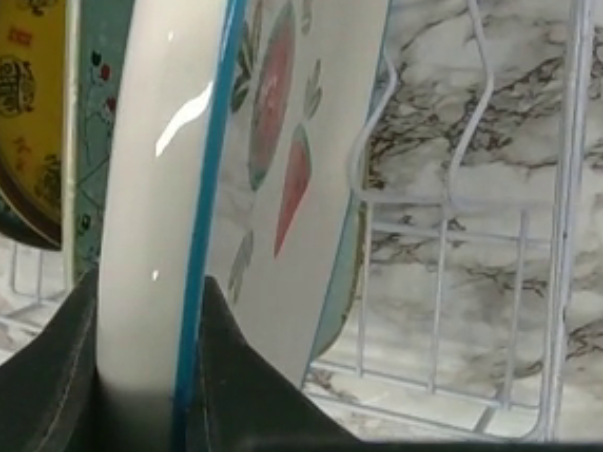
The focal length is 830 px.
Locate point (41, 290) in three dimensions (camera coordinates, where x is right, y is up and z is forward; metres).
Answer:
(-0.146, -0.036, 0.452)

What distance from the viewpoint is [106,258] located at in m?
0.10

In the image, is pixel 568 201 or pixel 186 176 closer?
pixel 186 176

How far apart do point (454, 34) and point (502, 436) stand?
6.43 inches

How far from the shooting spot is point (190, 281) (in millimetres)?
100

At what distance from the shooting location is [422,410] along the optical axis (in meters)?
0.36

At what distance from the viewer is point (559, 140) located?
1.088ft

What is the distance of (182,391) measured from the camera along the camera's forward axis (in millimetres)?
101

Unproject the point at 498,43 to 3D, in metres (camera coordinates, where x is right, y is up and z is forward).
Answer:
(0.077, 0.073, 0.339)

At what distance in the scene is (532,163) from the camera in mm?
337

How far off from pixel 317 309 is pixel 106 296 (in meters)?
0.17

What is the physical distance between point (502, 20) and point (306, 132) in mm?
144

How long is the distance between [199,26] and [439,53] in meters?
0.27

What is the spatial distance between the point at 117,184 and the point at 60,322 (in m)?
0.03

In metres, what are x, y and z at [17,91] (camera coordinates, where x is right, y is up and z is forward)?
(-0.106, 0.050, 0.296)

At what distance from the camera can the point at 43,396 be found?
8.7 cm

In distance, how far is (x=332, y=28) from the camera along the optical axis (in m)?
0.23

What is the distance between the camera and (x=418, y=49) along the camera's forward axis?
1.154ft

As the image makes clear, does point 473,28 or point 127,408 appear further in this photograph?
point 473,28

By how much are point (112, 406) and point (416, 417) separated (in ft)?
0.92

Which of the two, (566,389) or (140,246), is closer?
(140,246)
